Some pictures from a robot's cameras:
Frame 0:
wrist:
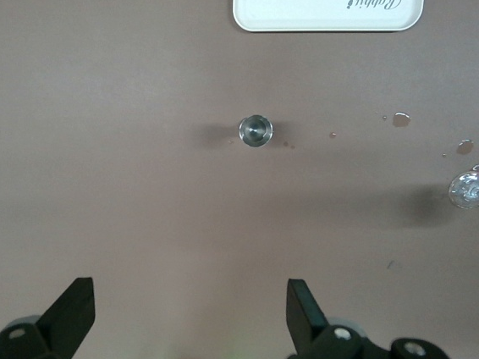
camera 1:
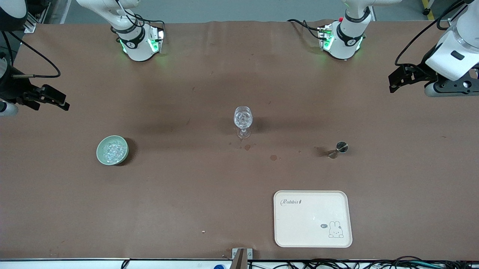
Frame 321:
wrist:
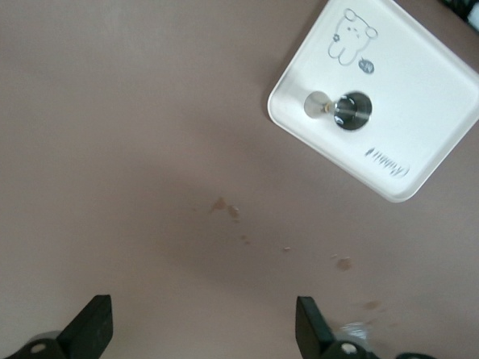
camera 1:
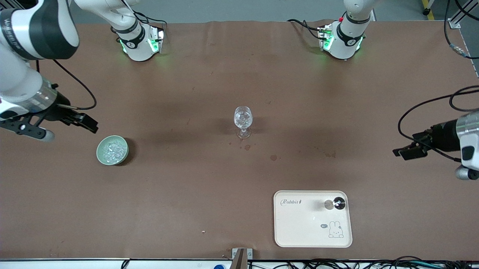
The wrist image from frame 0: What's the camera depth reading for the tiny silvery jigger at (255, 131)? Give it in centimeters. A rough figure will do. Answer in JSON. {"value_cm": 49}
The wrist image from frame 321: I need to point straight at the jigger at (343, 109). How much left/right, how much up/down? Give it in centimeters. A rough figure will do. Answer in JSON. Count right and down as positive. {"right_cm": 15, "down_cm": -15}
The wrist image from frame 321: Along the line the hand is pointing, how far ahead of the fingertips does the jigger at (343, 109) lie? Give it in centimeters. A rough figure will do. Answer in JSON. {"value_cm": 22}
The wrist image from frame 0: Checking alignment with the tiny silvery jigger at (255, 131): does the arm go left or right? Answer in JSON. {"value": "right"}
